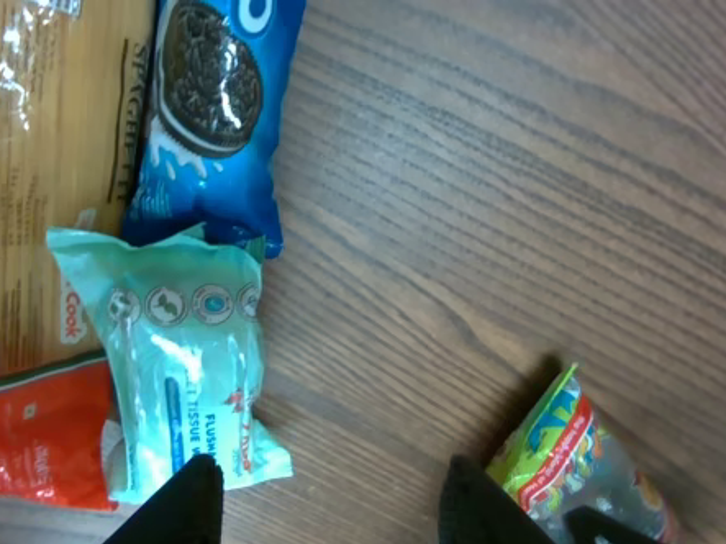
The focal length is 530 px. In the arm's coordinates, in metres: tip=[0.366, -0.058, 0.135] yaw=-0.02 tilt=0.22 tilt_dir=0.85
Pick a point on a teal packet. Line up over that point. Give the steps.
Teal packet: at (167, 292)
Spot straight below the gripper: (275, 278)
Offset right in the image ≈ -0.039 m
Offset up in the image ≈ 0.008 m, after correcting for the viewing angle (in raw pixels, the point is below the landing spot)
Image right, in the arm's axes = (cos(yaw), sin(yaw)) = (cos(-0.02), sin(-0.02)) = (1.000, -0.020)
Image up, in the arm's axes = (-sin(yaw), cos(yaw)) = (0.020, 1.000)
Move = offset right × image right + offset up × image up = -0.039 × (1.000, -0.020) + 0.008 × (0.020, 1.000) = (-0.039, 0.009) m
Target = tip + move = (0.366, -0.058) + (-0.039, 0.009) = (0.327, -0.049) m
Length of the move = √((-0.039)² + 0.009²) = 0.040 m
Lined up already (within 0.02 m)? 0.040 ≥ 0.02, so no
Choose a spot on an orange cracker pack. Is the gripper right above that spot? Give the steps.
Orange cracker pack: at (22, 71)
Spot straight below the gripper: (275, 278)
Offset right in the image ≈ -0.076 m
Offset up in the image ≈ 0.078 m
Image right, in the arm's axes = (cos(yaw), sin(yaw)) = (cos(-0.02), sin(-0.02)) = (1.000, -0.020)
Image up, in the arm's axes = (-sin(yaw), cos(yaw)) = (0.020, 1.000)
Move = offset right × image right + offset up × image up = -0.076 × (1.000, -0.020) + 0.078 × (0.020, 1.000) = (-0.074, 0.080) m
Target = tip + move = (0.366, -0.058) + (-0.074, 0.080) = (0.292, 0.022) m
Length of the move = √((-0.074)² + 0.080²) = 0.109 m
Lined up (within 0.02 m)? 0.109 ≥ 0.02, so no
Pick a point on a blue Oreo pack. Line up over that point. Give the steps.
Blue Oreo pack: at (226, 40)
Spot straight below the gripper: (275, 278)
Offset right in the image ≈ -0.017 m
Offset up in the image ≈ 0.089 m
Image right, in the arm's axes = (cos(yaw), sin(yaw)) = (cos(-0.02), sin(-0.02)) = (1.000, -0.020)
Image up, in the arm's axes = (-sin(yaw), cos(yaw)) = (0.020, 1.000)
Move = offset right × image right + offset up × image up = -0.017 × (1.000, -0.020) + 0.089 × (0.020, 1.000) = (-0.015, 0.089) m
Target = tip + move = (0.366, -0.058) + (-0.015, 0.089) = (0.351, 0.031) m
Length of the move = √((-0.015)² + 0.089²) = 0.090 m
Lined up already (within 0.02 m)? 0.090 ≥ 0.02, so no
